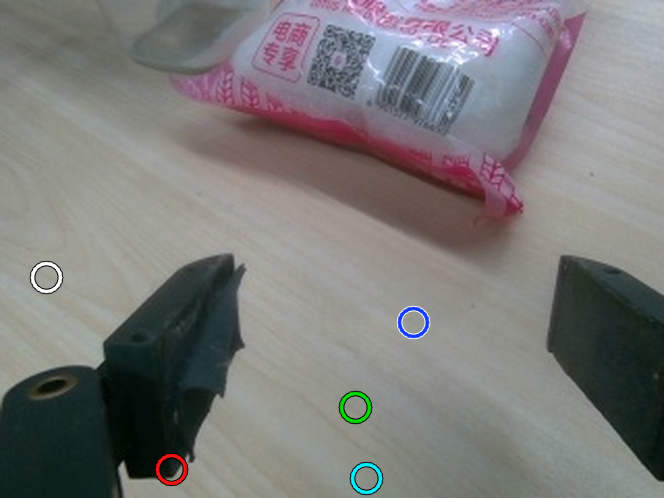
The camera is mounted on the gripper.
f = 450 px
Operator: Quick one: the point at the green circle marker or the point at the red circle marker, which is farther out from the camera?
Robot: The point at the green circle marker
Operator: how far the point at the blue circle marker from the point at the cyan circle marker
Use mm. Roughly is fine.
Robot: About 50 mm
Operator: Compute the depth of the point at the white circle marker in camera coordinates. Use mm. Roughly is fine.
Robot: About 180 mm
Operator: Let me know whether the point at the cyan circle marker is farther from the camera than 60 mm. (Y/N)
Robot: Y
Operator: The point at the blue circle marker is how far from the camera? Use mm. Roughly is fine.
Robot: About 150 mm
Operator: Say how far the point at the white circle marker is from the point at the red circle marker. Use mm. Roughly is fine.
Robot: About 143 mm
